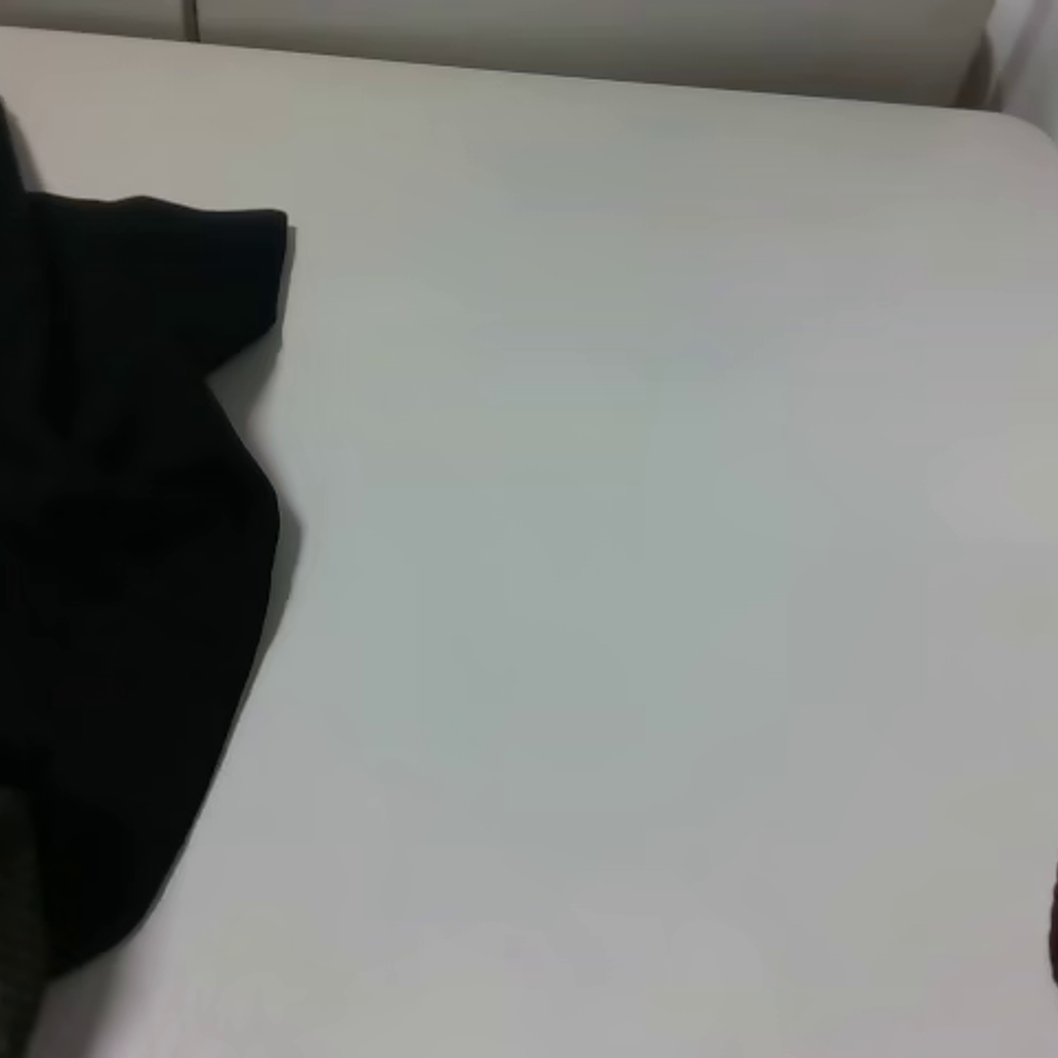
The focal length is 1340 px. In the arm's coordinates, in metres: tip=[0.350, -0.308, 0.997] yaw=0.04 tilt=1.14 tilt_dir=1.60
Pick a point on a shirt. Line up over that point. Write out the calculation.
Shirt: at (1, 532)
Where the gripper would land: below the image
Gap right in the image: about -0.145 m
Gap up in the image: about 0.231 m
Image right, in the arm's axes = (cos(yaw), sin(yaw)) = (cos(0.04), sin(0.04)) = (0.999, 0.040)
Image up, in the arm's axes = (-sin(yaw), cos(yaw)) = (-0.040, 0.999)
Move = gap right * image right + gap up * image up = -0.145 * (0.999, 0.040) + 0.231 * (-0.040, 0.999) = (-0.154, 0.225) m
Target = tip + move = (0.350, -0.308) + (-0.154, 0.225) = (0.196, -0.083) m
Distance to move = sqrt((-0.154)^2 + 0.225^2) = 0.273 m
Lined up to begin with (within 0.02 m)? 0.273 >= 0.02, so no
